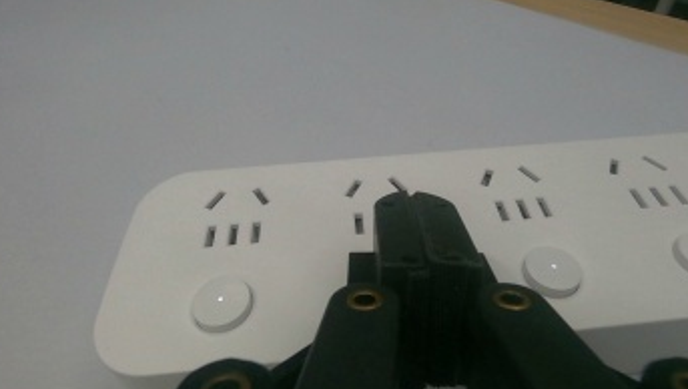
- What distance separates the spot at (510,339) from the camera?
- It's roughly 6.0 cm from the lens.
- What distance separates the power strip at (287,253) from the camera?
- It's roughly 12.1 cm from the lens.
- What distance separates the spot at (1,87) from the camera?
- It's roughly 24.6 cm from the lens.
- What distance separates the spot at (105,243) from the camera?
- It's roughly 16.6 cm from the lens.
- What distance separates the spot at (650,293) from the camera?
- It's roughly 10.5 cm from the lens.
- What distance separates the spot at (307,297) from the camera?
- It's roughly 11.1 cm from the lens.
